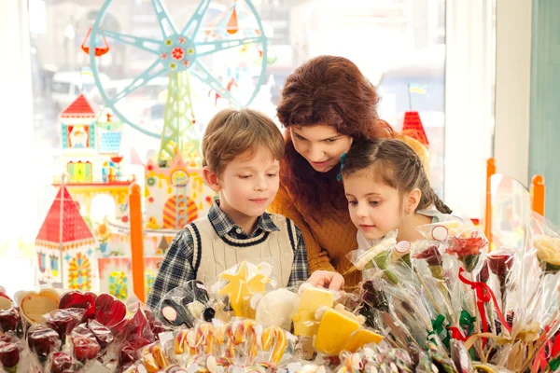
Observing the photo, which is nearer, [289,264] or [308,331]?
[308,331]

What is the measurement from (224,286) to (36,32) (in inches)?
114

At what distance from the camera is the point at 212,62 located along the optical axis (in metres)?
3.48

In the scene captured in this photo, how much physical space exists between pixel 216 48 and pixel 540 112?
5.75 feet

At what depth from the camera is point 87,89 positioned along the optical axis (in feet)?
11.5

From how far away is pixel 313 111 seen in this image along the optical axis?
1603mm

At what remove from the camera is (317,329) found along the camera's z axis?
3.33 ft

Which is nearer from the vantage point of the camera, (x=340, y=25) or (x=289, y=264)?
(x=289, y=264)

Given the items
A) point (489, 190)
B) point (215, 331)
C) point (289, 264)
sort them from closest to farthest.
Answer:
point (215, 331) → point (289, 264) → point (489, 190)

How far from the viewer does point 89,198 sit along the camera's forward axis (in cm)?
308

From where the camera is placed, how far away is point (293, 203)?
1.90m

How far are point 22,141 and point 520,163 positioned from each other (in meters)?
2.81

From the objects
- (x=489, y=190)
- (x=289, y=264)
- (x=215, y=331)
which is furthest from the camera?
(x=489, y=190)

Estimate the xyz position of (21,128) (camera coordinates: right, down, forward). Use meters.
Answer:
(-1.46, -0.33, 3.47)

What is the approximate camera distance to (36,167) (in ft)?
11.5

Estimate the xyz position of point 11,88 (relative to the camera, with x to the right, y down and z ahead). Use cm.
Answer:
(-150, -55, 343)

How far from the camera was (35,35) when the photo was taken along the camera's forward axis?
11.5 ft

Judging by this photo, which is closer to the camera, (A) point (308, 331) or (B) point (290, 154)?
(A) point (308, 331)

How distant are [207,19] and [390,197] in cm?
226

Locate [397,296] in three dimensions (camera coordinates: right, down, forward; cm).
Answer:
(20, 19, 107)

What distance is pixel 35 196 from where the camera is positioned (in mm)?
3480

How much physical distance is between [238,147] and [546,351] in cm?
79

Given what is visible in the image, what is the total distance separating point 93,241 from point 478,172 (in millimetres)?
2141
